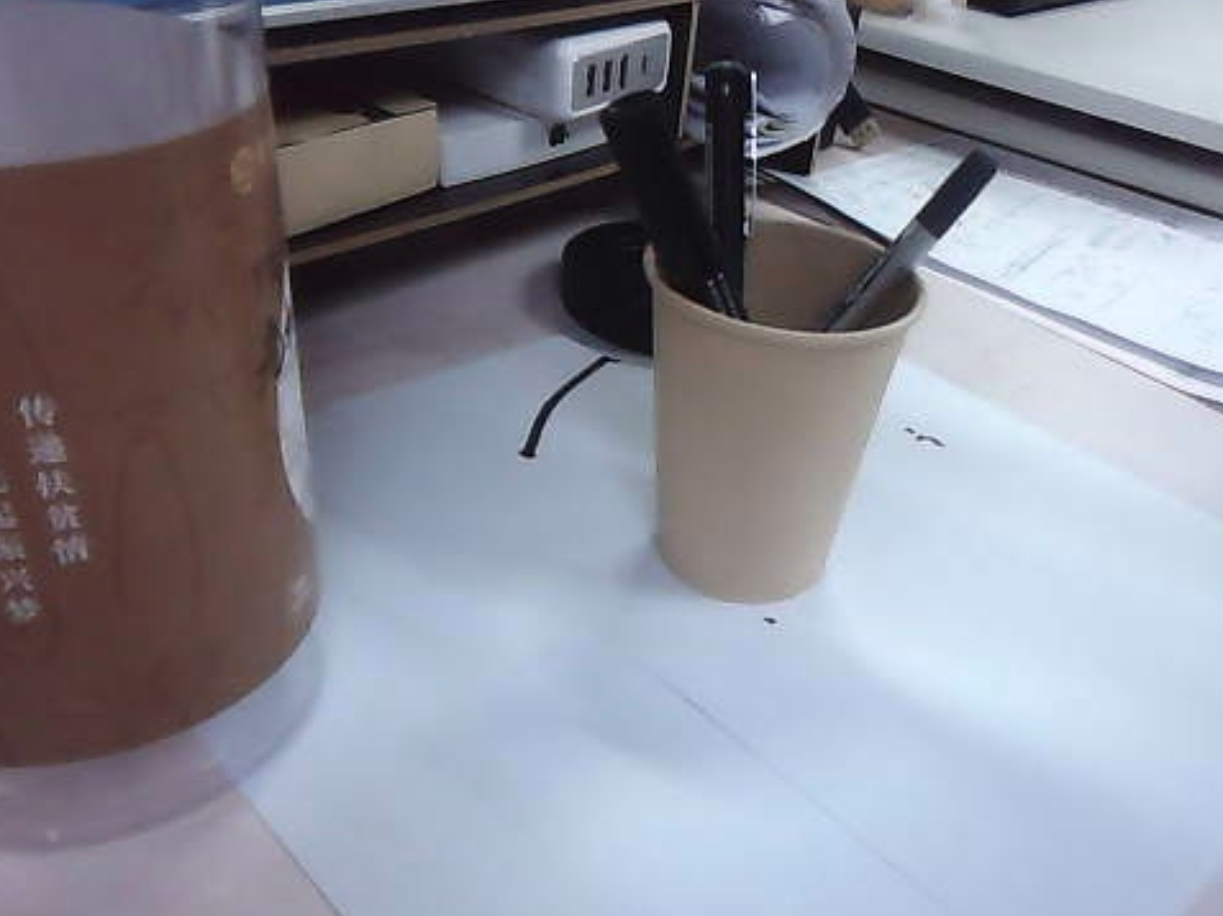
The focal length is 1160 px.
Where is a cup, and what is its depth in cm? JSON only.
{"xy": [765, 398], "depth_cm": 29.5}
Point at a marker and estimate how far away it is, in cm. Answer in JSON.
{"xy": [634, 121], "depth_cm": 26.5}
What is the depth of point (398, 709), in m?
0.29
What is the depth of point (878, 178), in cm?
66.6
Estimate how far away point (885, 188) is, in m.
0.66
